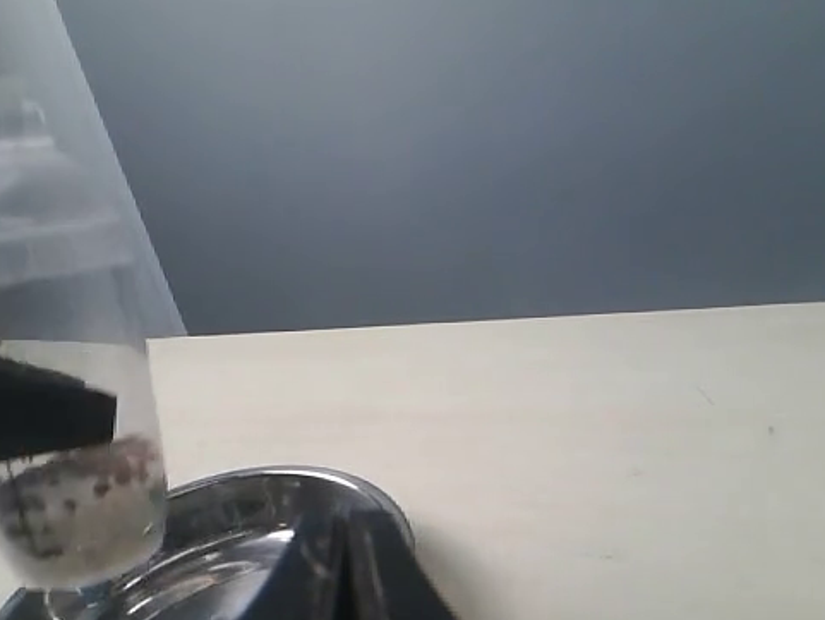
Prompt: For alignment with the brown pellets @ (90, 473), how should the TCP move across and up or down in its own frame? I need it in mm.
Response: It's 87 mm to the left and 68 mm down.

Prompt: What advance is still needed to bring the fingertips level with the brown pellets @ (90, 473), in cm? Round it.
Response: Approx. 15 cm.

